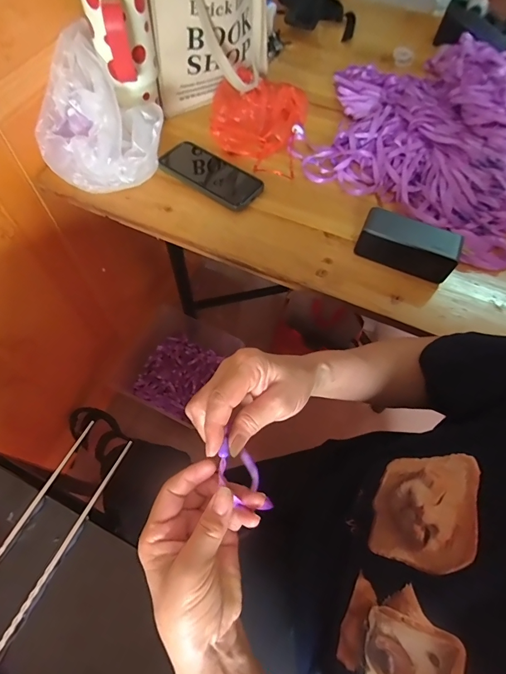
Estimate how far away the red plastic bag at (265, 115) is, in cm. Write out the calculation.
Opposite edges: (210, 119), (305, 119)
Physical size ≈ 16.3 cm
Size in pixels = 305 − 210 = 95 px
Focal length ≈ 370 px
Distance from the camera = focal length × physical size ÷ size in pixels = 370 × 16.3 ÷ 95 = 63.5 cm
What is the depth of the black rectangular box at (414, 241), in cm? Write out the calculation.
Opposite edges: (361, 229), (458, 262)
Physical size ≈ 14.2 cm
Size in pixels = √((458 − 361)² + (262 − 229)²) = 102 px
Distance from the camera = focal length × physical size ÷ size in pixels = 370 × 14.2 ÷ 102 = 51.5 cm
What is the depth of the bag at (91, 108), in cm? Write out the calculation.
Opposite edges: (83, 18), (84, 191)
Physical size ≈ 25.8 cm
Size in pixels = √((84 − 83)² + (191 − 18)²) = 173 px
Distance from the camera = focal length × physical size ÷ size in pixels = 370 × 25.8 ÷ 173 = 55.2 cm
